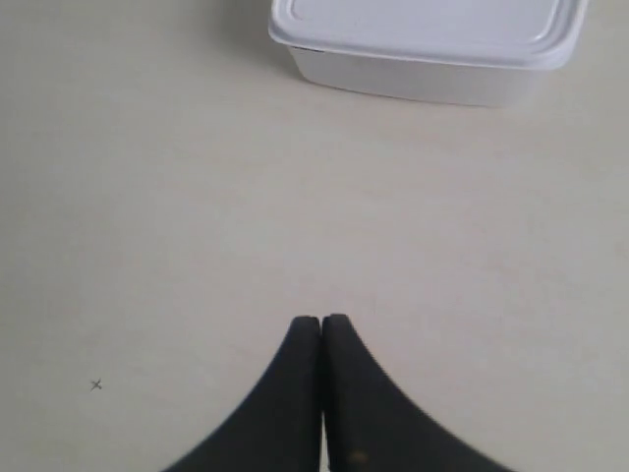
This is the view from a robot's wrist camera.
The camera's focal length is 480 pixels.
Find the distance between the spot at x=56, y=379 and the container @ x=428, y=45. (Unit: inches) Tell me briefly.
Looks like 13.8 in.
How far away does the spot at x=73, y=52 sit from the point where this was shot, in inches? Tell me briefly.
Approximately 18.5 in.
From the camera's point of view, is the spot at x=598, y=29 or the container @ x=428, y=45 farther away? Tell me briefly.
Farther: the spot at x=598, y=29
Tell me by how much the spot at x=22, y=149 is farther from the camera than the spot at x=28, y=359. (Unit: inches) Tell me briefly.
2.9 in more distance.
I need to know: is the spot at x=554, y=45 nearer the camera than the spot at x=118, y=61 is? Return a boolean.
True
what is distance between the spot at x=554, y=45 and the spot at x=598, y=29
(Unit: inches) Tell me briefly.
~4.1 in
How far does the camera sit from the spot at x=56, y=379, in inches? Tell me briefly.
14.2 in or so.
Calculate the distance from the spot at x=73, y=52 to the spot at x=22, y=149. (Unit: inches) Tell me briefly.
Around 4.2 in, point to point.
